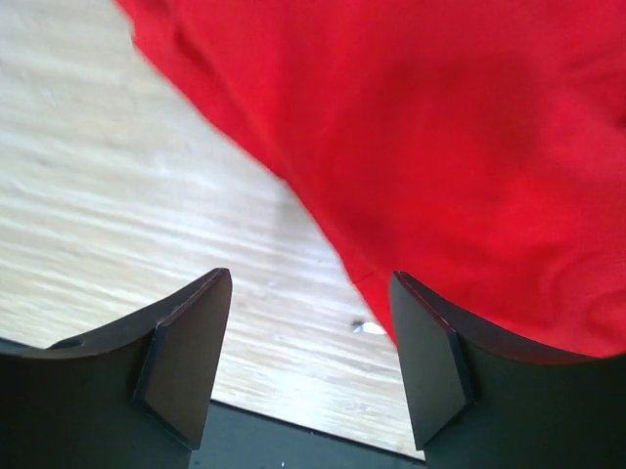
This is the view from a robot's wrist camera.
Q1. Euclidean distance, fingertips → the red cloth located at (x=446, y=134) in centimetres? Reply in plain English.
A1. Straight-line range from the fingertips to the red cloth located at (x=446, y=134): 11 cm.

